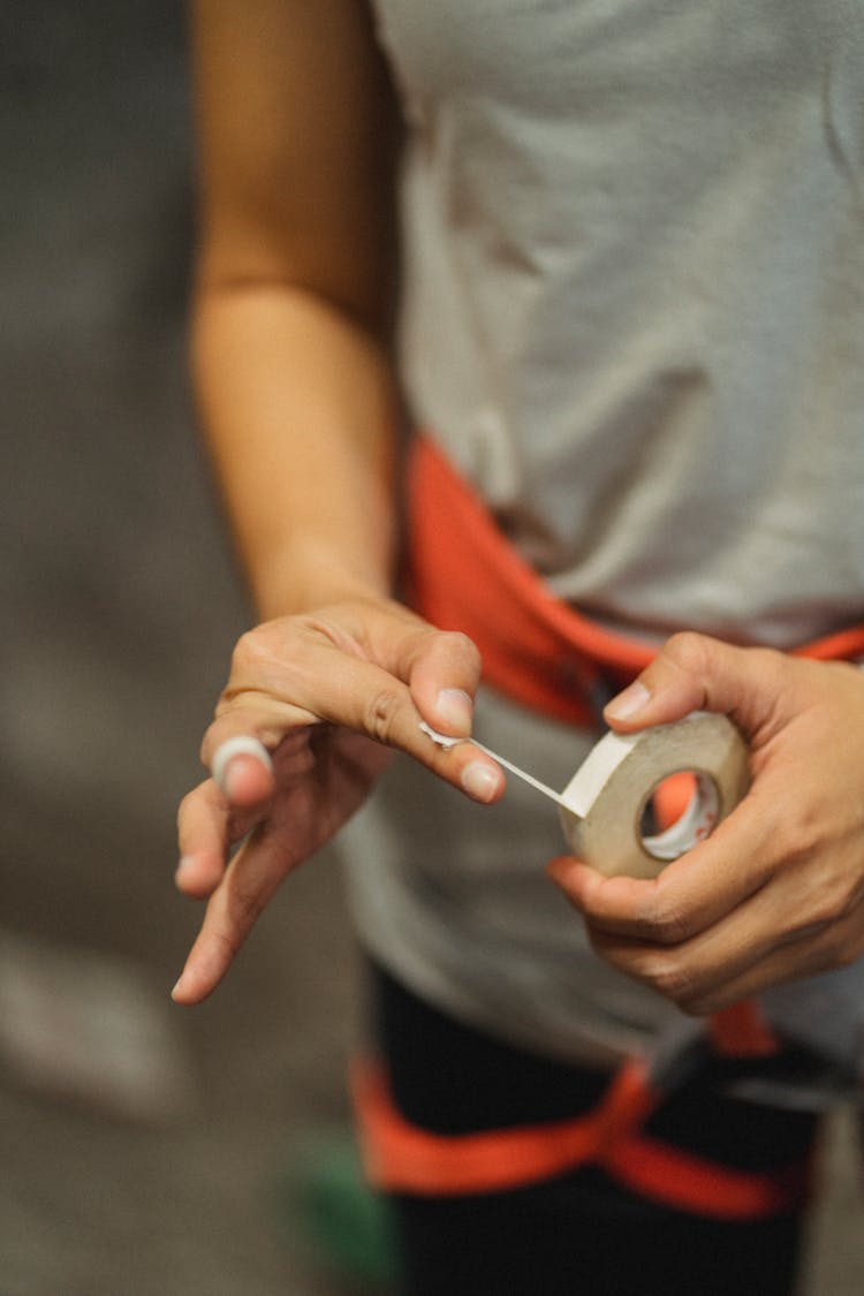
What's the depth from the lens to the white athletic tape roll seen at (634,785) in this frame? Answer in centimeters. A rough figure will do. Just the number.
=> 57
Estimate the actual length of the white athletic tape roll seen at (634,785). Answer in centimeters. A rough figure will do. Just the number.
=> 6
